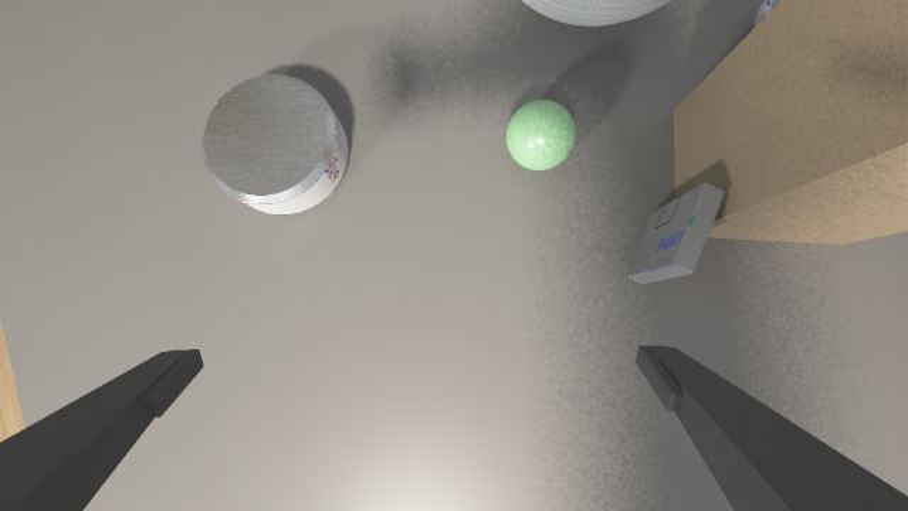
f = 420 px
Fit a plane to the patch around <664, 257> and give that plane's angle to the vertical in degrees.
0
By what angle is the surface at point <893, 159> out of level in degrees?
90
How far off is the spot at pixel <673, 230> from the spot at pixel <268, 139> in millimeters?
240
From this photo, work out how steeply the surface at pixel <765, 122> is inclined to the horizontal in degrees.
90
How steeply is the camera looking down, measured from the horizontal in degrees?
81
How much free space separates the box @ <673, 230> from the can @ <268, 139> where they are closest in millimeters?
198
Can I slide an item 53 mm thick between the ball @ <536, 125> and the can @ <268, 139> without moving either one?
yes
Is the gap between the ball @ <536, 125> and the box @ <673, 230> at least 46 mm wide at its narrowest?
yes
